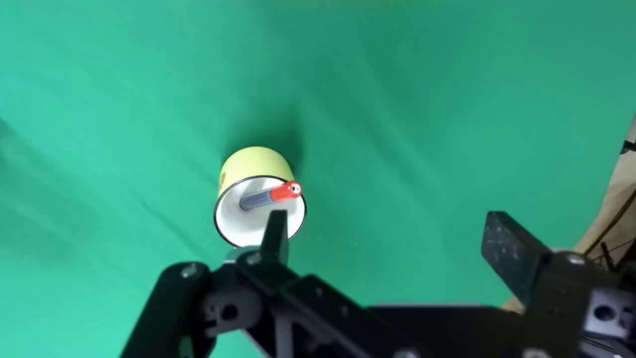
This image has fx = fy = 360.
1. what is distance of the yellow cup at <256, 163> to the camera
Roughly 38.3 centimeters from the viewpoint.
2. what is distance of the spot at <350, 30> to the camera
Roughly 38.4 centimeters from the viewpoint.
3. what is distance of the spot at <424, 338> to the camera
Roughly 8.5 centimeters from the viewpoint.
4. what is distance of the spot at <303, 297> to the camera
Roughly 9.0 centimeters from the viewpoint.
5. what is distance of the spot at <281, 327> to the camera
Roughly 9.6 centimeters from the viewpoint.
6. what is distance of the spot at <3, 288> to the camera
Roughly 45.9 centimeters from the viewpoint.
